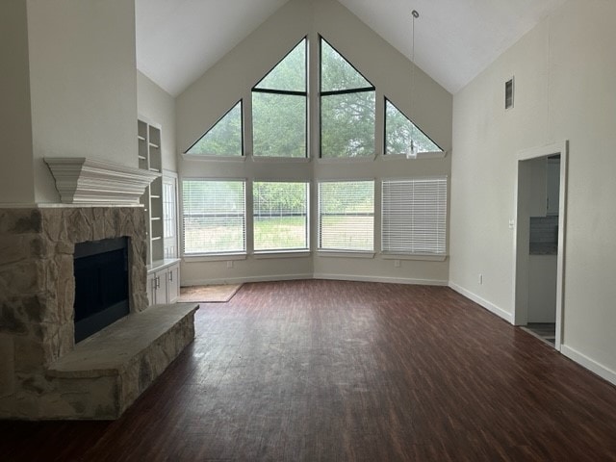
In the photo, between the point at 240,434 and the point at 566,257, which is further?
the point at 566,257

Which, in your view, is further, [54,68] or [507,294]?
[507,294]

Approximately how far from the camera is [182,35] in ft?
20.0

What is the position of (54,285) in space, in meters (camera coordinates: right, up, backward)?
(-1.74, -0.37, -2.97)

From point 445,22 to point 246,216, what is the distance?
4.46m

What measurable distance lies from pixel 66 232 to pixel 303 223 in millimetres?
5469

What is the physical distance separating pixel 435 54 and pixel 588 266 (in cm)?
423

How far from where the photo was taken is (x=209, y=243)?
7832 mm

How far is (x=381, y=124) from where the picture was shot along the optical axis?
784 cm

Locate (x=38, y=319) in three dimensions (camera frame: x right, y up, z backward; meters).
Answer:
(-1.79, -0.58, -2.87)

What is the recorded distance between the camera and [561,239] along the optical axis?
419 centimetres

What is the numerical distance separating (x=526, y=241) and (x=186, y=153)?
5563 mm

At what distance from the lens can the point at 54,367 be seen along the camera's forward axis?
289 cm

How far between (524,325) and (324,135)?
481 cm

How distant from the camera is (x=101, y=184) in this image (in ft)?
11.8

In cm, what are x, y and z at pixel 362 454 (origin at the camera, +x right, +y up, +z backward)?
(32, -130, -251)

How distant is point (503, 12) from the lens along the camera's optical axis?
481 centimetres

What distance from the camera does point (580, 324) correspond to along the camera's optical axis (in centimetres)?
388

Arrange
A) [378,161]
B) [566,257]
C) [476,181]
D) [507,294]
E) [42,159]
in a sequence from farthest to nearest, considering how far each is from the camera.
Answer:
[378,161] > [476,181] > [507,294] > [566,257] > [42,159]

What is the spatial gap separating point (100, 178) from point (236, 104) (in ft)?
15.4

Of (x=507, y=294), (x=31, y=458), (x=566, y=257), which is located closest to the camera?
(x=31, y=458)

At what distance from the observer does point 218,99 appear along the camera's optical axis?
7.71m

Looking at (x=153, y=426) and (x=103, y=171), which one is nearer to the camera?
(x=153, y=426)
